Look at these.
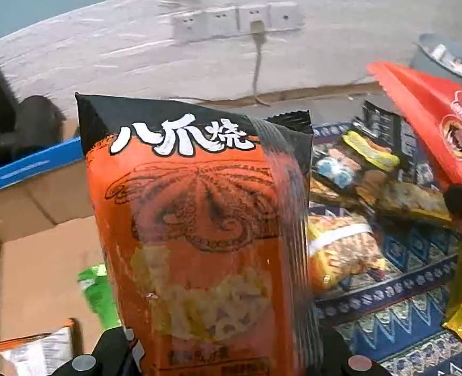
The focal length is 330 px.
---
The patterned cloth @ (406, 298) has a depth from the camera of 28.6 centimetres.
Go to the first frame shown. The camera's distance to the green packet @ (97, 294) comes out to 23.9 centimetres.
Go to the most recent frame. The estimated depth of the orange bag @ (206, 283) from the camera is 7.3 centimetres.
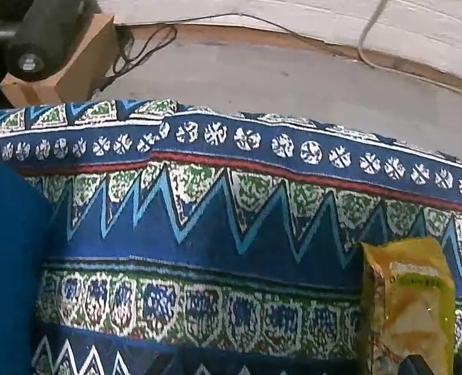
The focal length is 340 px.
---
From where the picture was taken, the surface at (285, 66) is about 69.8 centimetres away.
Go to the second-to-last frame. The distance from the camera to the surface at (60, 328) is 25.2 centimetres.
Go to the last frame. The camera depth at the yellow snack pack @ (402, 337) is 10.8 centimetres.
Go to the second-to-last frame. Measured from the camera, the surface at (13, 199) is 29.5 centimetres away.
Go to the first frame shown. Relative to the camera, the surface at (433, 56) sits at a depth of 72.7 centimetres.
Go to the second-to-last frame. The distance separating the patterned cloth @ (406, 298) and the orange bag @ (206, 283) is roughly 29.8 centimetres.
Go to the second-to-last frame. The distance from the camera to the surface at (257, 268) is 7.6 centimetres.
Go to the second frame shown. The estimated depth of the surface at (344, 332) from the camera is 13.5 centimetres.
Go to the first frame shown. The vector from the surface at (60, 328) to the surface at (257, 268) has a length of 26.6 centimetres.
